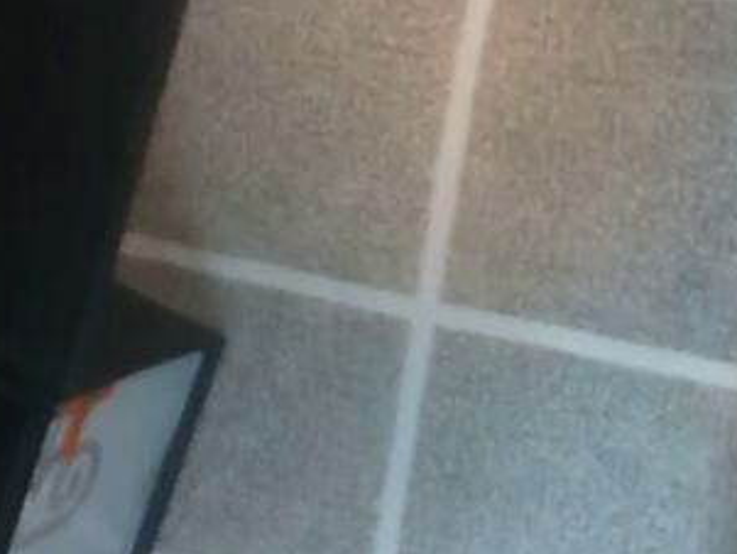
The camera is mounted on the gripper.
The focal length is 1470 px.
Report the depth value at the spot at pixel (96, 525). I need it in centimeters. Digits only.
16.5
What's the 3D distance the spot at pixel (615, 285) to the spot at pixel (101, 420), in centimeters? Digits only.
5.9
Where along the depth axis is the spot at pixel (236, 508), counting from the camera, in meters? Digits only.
0.185
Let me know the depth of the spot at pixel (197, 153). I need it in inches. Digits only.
7.2
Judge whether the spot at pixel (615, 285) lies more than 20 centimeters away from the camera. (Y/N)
N
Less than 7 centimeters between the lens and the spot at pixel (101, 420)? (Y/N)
N
